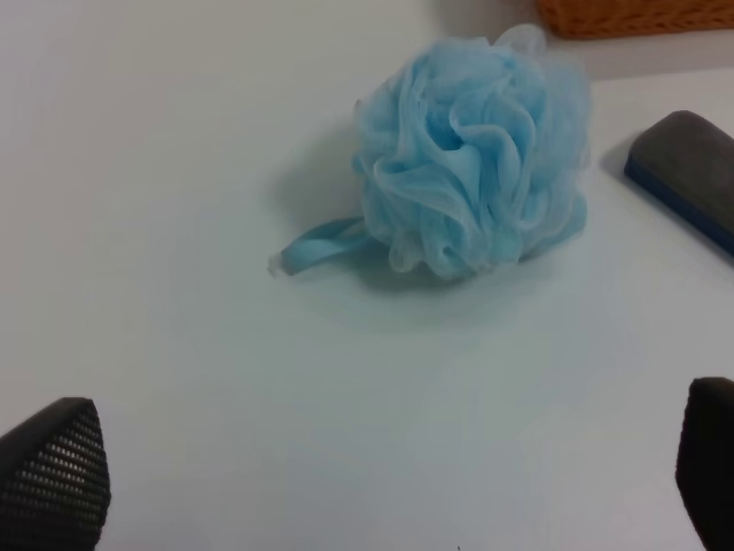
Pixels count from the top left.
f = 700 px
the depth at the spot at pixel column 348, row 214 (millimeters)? Approximately 447mm.
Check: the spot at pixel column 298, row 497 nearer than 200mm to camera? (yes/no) No.
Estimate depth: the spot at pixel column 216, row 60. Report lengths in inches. Approximately 20.9in.
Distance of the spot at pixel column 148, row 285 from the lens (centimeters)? Approximately 42.3cm.
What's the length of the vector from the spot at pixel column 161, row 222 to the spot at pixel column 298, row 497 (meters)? Approximately 0.200m.
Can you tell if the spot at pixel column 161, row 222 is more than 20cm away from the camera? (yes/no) Yes.
